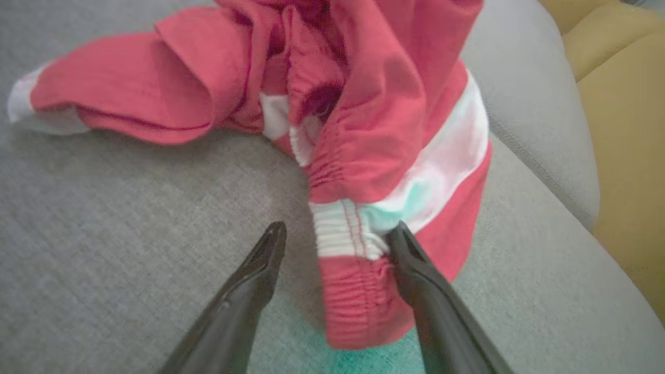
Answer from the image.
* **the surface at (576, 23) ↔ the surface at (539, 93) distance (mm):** 2118
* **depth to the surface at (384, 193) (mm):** 87
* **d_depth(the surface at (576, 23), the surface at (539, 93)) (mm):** 1221
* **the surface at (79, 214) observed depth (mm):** 88
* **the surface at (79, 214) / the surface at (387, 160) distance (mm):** 110
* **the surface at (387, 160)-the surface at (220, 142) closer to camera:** surface at (387, 160)
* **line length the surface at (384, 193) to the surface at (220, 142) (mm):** 83
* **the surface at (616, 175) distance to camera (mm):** 526
